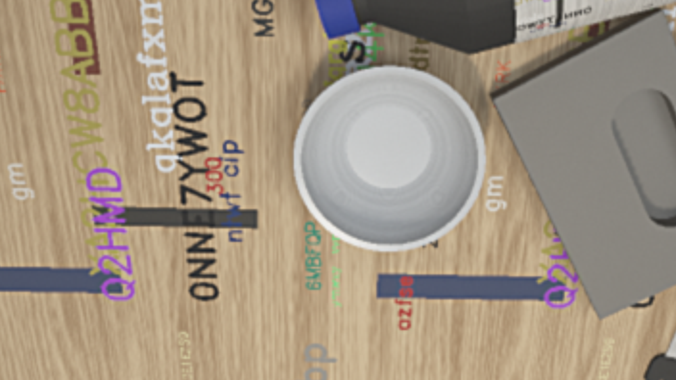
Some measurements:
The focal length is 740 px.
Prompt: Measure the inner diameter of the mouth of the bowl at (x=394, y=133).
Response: Roughly 78 millimeters.

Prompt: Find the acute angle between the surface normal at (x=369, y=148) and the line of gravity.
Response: Roughly 0 degrees.

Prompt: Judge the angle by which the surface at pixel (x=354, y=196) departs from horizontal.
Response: Roughly 42 degrees.

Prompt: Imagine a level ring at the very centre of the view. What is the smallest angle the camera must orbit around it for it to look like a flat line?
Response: Roughly 71 degrees.

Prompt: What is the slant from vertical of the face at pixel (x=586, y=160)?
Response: Roughly 90 degrees.

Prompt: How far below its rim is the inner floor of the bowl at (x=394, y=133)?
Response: Roughly 24 millimeters.

